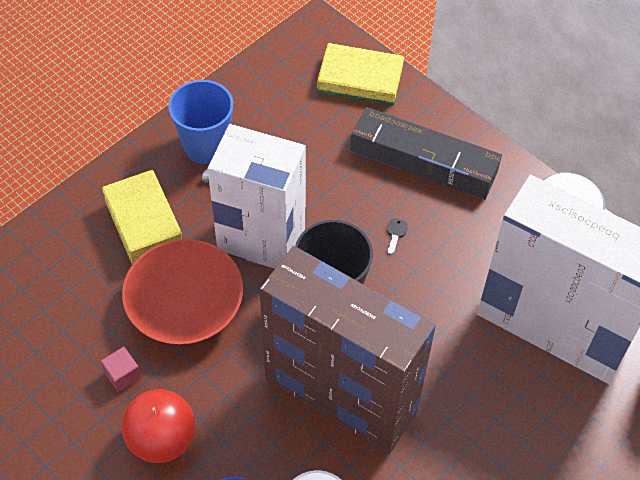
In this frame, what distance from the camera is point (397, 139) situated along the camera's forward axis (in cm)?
136.5

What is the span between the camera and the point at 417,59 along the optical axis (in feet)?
7.631

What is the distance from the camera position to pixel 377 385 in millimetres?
1075

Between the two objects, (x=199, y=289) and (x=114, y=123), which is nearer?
(x=199, y=289)

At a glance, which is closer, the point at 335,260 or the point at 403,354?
the point at 403,354

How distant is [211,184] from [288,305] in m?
0.209

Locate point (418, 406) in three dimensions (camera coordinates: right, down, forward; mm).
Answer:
(105, 177, 1203)

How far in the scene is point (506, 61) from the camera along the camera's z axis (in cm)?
181.6

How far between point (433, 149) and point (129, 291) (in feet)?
1.308

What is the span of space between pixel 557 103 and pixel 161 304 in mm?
807

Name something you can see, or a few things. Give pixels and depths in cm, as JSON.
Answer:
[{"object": "box", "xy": [566, 278], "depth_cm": 112.9}, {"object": "bowl", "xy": [182, 291], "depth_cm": 128.8}]

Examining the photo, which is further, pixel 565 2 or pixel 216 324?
pixel 565 2

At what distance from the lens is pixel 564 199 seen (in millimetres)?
1117

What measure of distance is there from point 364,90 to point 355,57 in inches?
2.05

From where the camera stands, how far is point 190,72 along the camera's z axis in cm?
230.0

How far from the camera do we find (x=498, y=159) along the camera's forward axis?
1.351 meters

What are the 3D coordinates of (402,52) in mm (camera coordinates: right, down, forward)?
(171, -388, 2336)

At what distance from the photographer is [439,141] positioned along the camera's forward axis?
136.4cm
